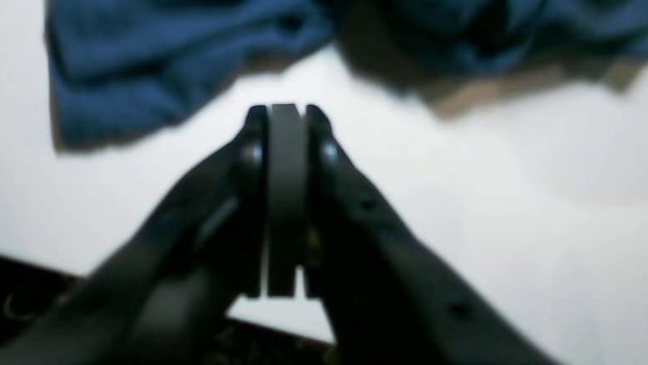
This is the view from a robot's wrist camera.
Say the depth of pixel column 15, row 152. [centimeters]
18.7 cm.
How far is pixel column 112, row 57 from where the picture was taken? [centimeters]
19.5 cm.
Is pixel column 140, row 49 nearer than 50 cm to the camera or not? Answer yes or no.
Yes.
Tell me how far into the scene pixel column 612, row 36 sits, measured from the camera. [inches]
10.7 in.
